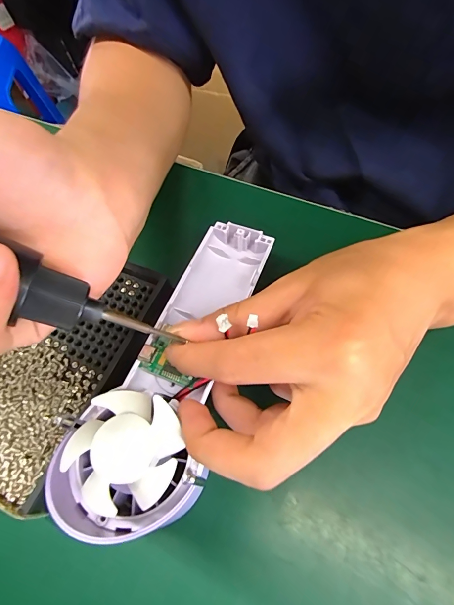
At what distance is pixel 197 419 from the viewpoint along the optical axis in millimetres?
145

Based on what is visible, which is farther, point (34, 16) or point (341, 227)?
point (34, 16)

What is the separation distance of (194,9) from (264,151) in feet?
0.571

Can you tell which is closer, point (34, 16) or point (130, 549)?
point (130, 549)

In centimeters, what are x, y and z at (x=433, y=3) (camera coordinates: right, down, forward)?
(10.6, -15.3, 17.5)

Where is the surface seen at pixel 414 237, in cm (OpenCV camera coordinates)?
(9.5, -3.3, 17.3)

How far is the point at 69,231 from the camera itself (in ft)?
0.461

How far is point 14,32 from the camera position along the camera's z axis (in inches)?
48.75

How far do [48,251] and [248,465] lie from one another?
116 millimetres

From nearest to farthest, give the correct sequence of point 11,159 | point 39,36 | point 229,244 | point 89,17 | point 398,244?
point 11,159
point 398,244
point 229,244
point 89,17
point 39,36

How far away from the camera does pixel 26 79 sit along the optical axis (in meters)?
0.986

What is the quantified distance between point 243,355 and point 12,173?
0.107 metres

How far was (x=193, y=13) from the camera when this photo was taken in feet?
0.754

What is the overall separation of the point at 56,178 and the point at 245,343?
0.318ft

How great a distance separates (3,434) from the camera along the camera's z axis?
17.6 cm

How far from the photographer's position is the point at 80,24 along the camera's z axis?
0.259m

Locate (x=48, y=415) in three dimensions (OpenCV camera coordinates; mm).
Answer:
(-94, 60, 180)

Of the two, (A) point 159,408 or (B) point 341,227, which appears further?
(B) point 341,227

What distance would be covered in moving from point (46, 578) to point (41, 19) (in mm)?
1486

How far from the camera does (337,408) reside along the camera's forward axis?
0.433ft

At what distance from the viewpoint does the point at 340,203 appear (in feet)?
1.035

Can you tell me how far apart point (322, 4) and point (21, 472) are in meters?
0.320

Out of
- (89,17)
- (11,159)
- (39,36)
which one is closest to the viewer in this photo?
(11,159)
